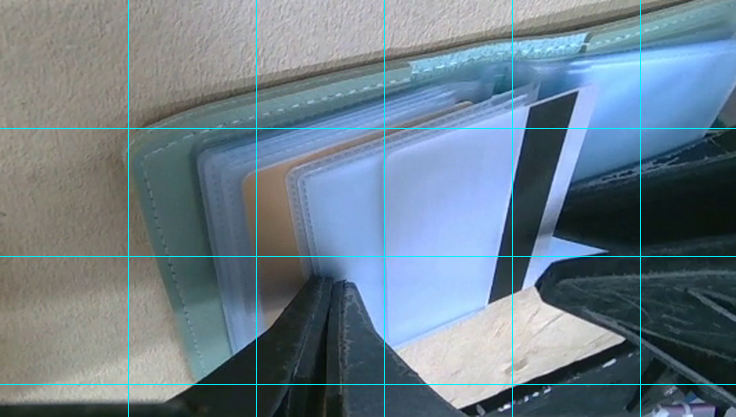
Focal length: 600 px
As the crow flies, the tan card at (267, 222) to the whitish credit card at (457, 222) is 2.0 inches.
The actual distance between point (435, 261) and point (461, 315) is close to 1.5 inches.
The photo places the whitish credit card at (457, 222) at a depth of 6.0 inches.
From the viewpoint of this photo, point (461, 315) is 7.5 inches away.
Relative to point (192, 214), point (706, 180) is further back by 1.4 inches.
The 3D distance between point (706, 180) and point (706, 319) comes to 1.4 inches.
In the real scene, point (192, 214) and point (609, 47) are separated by 4.1 inches, point to point.
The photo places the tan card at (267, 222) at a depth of 4.9 inches.
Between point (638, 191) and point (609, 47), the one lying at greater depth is point (638, 191).
